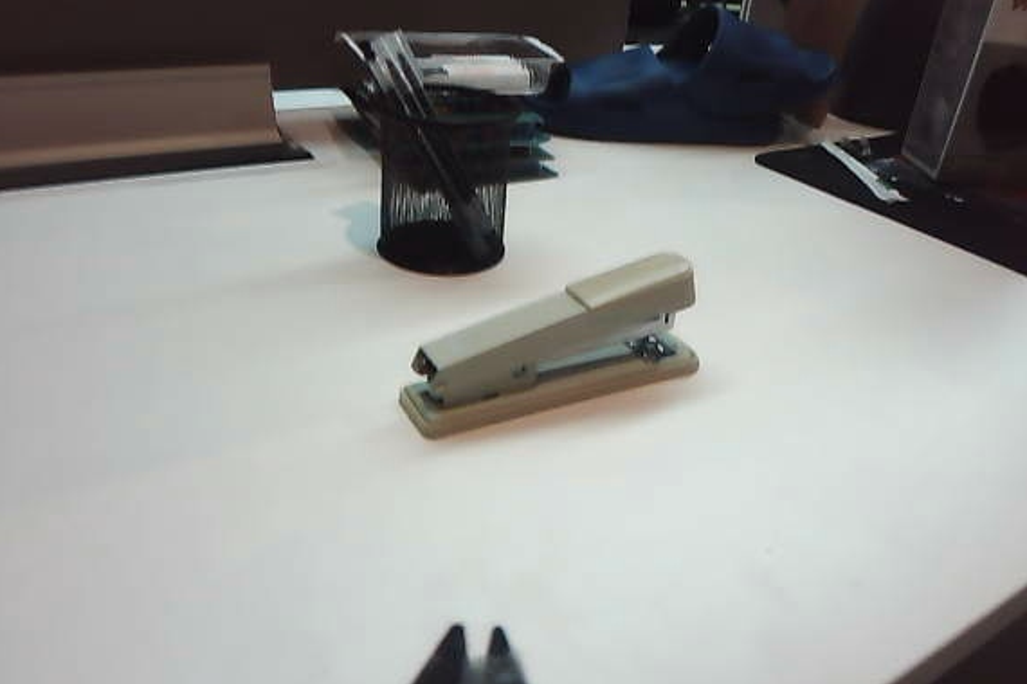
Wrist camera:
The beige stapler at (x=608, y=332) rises 55mm from the work surface.
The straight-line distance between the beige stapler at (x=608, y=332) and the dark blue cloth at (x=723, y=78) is 465mm.
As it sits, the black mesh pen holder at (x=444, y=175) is 93mm tall.
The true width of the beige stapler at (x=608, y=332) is 51mm.
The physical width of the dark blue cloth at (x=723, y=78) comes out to 117mm.
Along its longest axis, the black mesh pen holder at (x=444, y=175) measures 118mm.
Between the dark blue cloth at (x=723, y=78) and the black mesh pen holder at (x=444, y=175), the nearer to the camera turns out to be the black mesh pen holder.
